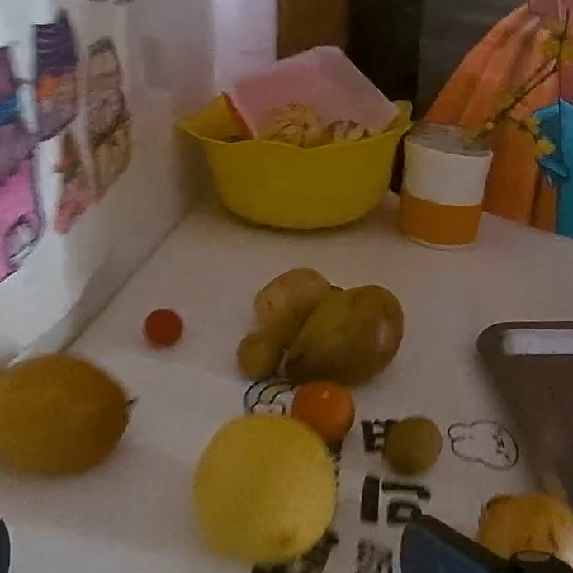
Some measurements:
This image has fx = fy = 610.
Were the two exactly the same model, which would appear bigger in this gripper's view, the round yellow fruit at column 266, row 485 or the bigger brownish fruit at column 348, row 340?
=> the round yellow fruit
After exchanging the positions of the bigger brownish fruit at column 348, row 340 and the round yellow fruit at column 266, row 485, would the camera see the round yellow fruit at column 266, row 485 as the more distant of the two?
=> yes
